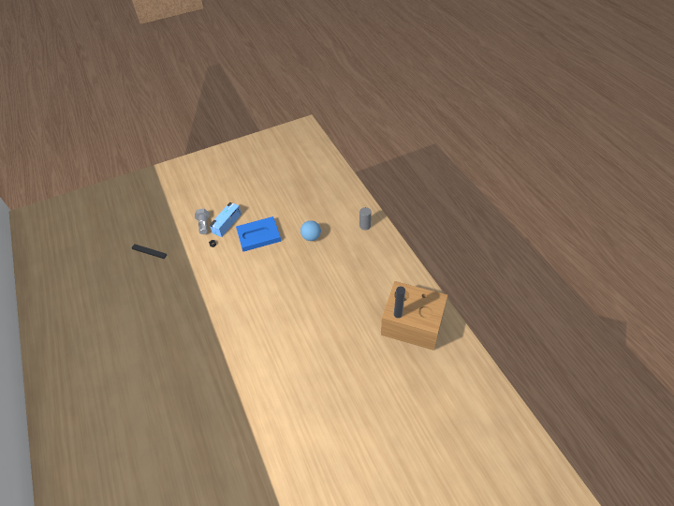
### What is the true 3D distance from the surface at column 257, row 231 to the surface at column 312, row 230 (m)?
0.116 meters

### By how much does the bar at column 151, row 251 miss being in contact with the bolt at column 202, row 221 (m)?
0.074 meters

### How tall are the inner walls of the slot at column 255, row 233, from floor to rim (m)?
0.006 meters

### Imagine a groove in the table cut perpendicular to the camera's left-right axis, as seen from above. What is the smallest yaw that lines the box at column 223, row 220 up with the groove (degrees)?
30°

